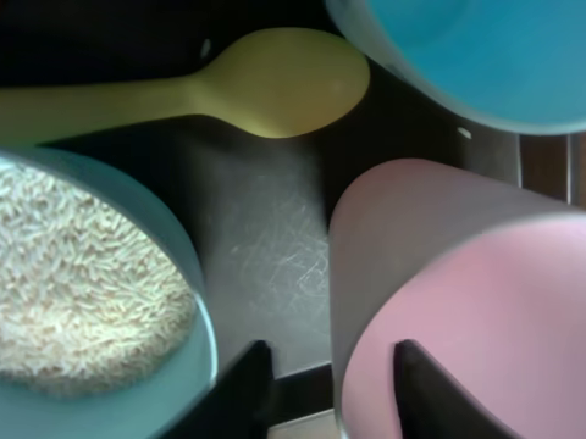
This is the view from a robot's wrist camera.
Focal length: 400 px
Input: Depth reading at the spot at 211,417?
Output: around 62 mm
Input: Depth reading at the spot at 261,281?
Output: around 160 mm
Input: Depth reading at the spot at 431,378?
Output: around 70 mm
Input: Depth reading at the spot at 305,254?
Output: around 157 mm
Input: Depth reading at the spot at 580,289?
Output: around 92 mm
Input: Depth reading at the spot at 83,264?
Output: around 146 mm
